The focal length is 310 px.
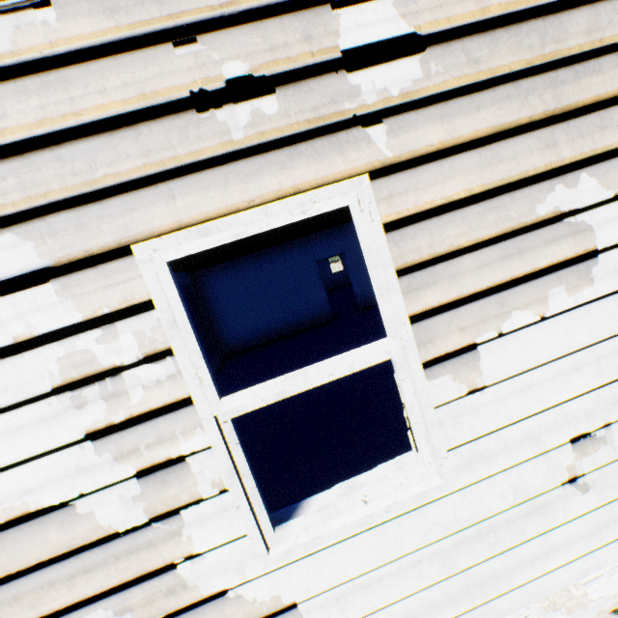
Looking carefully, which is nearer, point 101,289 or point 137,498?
point 101,289

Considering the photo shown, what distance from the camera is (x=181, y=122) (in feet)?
4.07

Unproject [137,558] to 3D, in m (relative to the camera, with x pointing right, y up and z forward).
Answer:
(-0.77, -1.13, 1.39)

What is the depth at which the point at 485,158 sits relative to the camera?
1.44m

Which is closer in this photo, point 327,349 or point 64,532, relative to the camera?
point 64,532

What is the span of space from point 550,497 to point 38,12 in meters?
3.19

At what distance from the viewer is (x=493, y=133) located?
1.43 metres

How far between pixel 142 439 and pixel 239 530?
627mm

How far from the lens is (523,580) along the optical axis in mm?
1720

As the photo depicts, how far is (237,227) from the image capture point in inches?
51.1

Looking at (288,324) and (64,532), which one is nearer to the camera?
(64,532)

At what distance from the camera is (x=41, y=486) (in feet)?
4.27

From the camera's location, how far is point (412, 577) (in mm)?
1613

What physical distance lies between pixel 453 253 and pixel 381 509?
1.30 meters

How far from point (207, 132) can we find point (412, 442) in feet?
11.6

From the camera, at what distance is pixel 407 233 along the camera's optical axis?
4.67 feet

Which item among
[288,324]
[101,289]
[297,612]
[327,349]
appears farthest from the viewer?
[288,324]

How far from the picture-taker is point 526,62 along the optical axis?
56.0 inches

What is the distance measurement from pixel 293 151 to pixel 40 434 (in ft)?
5.20

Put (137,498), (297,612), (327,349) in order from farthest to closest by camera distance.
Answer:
(327,349) → (297,612) → (137,498)

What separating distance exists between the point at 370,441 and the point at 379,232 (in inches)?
122

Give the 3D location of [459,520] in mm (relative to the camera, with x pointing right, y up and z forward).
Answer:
(787, -1111, 1619)

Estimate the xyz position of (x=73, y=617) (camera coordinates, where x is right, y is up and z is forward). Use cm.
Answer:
(-105, -138, 138)
